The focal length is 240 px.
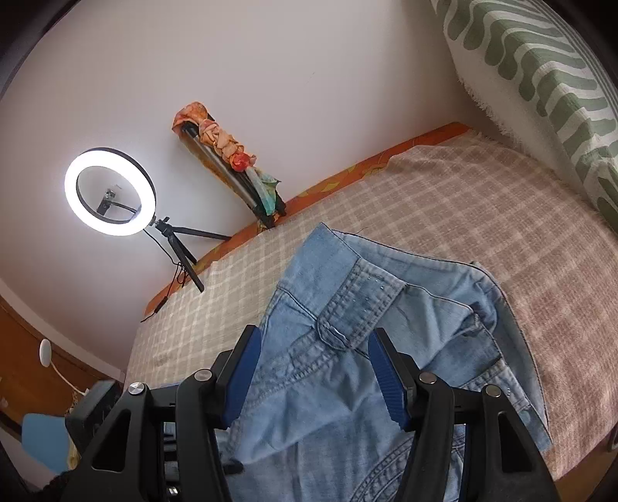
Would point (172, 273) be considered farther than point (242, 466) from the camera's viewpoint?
Yes

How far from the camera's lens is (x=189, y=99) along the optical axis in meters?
0.35

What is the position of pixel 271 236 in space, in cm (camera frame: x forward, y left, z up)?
(49.2, 8.4, 6.4)

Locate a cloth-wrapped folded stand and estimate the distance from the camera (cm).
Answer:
(232,166), 38.2 cm

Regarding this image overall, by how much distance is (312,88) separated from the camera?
0.38m

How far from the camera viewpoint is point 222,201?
1.766ft

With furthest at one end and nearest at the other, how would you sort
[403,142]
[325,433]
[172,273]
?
1. [172,273]
2. [403,142]
3. [325,433]

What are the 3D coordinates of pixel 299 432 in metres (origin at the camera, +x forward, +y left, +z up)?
(0.209, 0.013, -0.175)

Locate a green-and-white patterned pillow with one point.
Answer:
[541, 77]

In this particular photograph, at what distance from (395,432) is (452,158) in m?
0.41

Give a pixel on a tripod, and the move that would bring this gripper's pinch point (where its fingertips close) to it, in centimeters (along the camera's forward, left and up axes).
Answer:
(177, 246), offset (37.8, 32.3, 8.7)

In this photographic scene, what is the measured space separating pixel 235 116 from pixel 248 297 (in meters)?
0.36

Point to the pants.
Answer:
(348, 386)

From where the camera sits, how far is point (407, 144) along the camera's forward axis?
1.520 ft

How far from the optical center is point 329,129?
446 millimetres

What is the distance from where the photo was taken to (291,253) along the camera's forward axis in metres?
0.42

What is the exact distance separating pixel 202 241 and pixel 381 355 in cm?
62.6

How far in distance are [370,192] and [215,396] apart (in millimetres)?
414

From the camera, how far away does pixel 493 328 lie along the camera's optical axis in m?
0.17

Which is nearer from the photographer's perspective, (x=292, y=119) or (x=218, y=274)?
(x=292, y=119)

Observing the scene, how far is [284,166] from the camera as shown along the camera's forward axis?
1.640 feet
